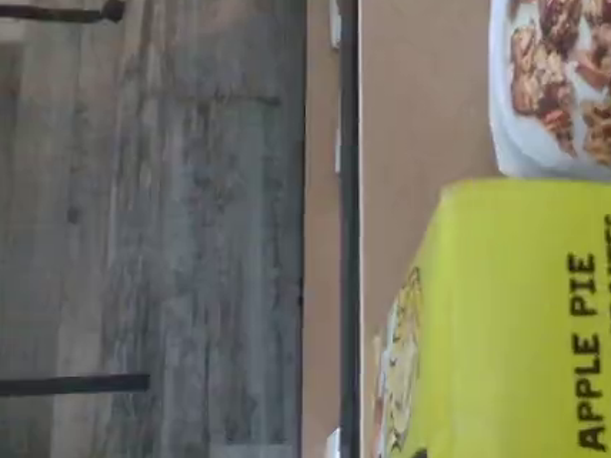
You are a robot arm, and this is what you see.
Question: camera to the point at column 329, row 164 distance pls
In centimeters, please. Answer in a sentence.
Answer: As far as I can tell, the point at column 329, row 164 is 99.1 cm from the camera.

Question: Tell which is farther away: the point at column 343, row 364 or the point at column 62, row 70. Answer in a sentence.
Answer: In terms of distance to the camera, between the point at column 343, row 364 and the point at column 62, row 70 the larger belongs to the point at column 62, row 70.

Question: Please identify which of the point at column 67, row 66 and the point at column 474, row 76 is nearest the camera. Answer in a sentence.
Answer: Of the point at column 67, row 66 and the point at column 474, row 76, nearest the camera position is the point at column 474, row 76.

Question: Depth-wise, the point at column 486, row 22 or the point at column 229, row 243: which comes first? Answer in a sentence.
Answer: The point at column 486, row 22 and the point at column 229, row 243 differ in depth, and the closer of them is the point at column 486, row 22.

